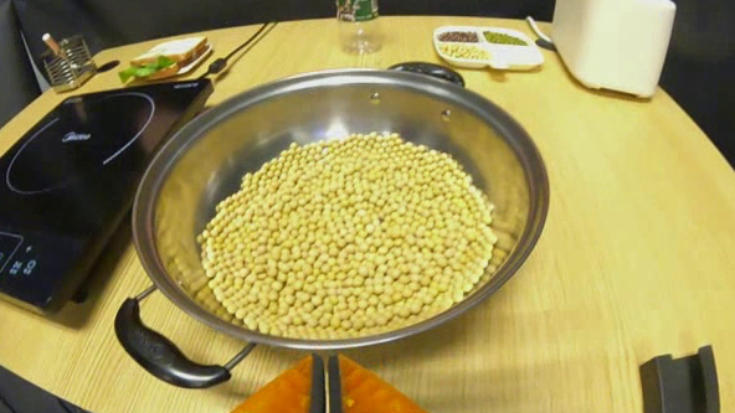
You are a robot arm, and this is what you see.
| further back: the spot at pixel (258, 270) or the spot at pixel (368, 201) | The spot at pixel (368, 201) |
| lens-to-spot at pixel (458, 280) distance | 24.1 cm |
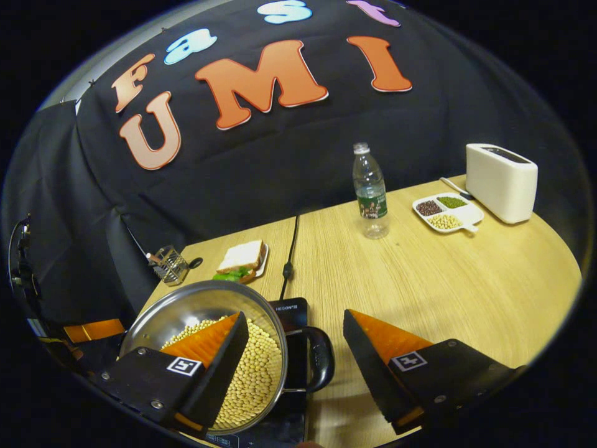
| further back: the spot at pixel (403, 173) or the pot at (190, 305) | The spot at pixel (403, 173) |
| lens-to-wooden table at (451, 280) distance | 24.7 cm |
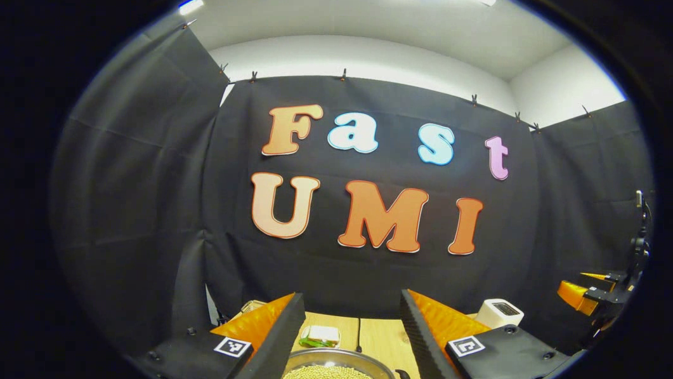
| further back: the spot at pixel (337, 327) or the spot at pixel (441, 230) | The spot at pixel (441, 230) |
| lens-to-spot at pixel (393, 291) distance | 73.0 cm |
